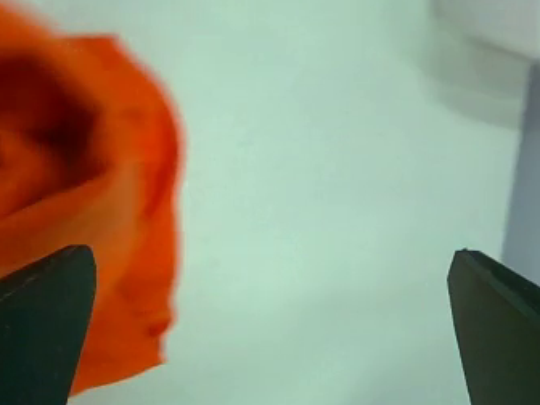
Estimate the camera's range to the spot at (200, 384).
352 millimetres
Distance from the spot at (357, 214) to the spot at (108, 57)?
231 millimetres
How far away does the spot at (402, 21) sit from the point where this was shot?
439 millimetres
